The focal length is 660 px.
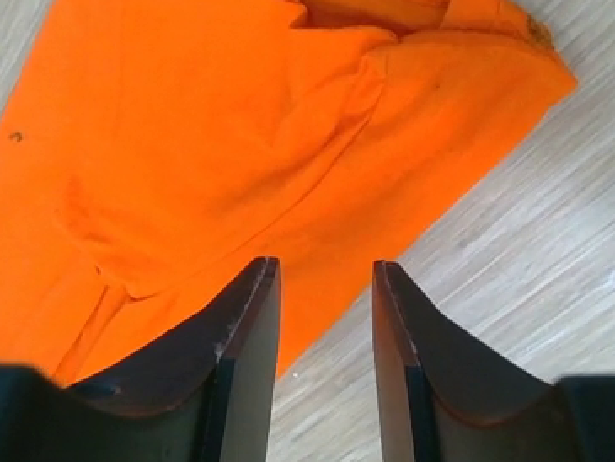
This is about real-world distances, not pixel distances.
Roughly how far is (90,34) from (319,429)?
23.5 cm

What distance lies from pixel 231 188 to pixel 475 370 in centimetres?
24.2

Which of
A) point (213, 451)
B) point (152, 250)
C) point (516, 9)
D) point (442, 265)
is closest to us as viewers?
point (213, 451)

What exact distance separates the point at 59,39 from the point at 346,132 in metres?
0.164

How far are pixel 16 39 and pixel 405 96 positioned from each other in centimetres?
22.8

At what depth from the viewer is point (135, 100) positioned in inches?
12.70

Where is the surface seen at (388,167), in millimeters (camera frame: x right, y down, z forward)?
(34, -27, 276)

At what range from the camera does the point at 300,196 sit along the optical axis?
296mm

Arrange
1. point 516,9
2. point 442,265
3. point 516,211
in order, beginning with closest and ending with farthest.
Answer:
point 516,9 → point 516,211 → point 442,265

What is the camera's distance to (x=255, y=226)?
31.6 cm

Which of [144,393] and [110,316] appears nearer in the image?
[144,393]

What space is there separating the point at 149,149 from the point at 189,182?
27mm

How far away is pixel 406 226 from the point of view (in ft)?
0.938

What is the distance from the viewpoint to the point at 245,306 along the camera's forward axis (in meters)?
0.110

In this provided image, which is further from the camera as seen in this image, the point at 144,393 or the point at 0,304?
the point at 0,304

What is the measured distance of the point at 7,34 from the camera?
1.182 ft

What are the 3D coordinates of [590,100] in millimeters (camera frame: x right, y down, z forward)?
(108, -50, 244)

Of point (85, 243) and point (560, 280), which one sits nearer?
point (560, 280)

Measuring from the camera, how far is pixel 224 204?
0.321 m

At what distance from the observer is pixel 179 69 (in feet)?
0.994

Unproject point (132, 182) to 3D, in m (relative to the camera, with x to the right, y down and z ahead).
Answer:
(-0.089, -0.025, 0.340)

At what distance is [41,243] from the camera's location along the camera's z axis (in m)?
0.386

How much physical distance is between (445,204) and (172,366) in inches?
8.23
